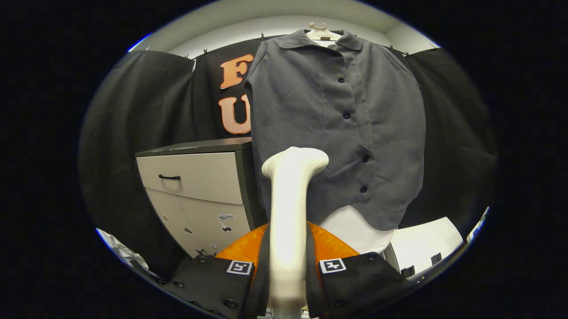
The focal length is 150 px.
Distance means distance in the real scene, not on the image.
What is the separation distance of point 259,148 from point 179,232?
0.68 meters

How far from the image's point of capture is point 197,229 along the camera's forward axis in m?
0.45

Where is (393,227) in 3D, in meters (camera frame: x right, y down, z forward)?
(0.301, 0.204, 0.295)

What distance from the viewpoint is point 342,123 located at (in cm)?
27.6

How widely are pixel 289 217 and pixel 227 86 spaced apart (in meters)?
1.16

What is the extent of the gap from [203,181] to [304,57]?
0.45 meters

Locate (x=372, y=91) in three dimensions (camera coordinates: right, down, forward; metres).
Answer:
(0.194, -0.193, 0.251)

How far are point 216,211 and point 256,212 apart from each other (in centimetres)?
12.9

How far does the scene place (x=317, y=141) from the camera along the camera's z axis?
0.29m

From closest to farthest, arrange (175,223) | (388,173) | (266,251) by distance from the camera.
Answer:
(266,251), (388,173), (175,223)

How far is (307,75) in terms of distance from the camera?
0.27 m

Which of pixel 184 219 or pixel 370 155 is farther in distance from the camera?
pixel 184 219

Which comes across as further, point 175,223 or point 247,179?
point 175,223

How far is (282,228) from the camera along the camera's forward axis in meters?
0.11

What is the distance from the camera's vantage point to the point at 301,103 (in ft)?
0.92

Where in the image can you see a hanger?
[320,32]

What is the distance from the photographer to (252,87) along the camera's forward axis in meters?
0.27

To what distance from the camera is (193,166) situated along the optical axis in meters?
0.34
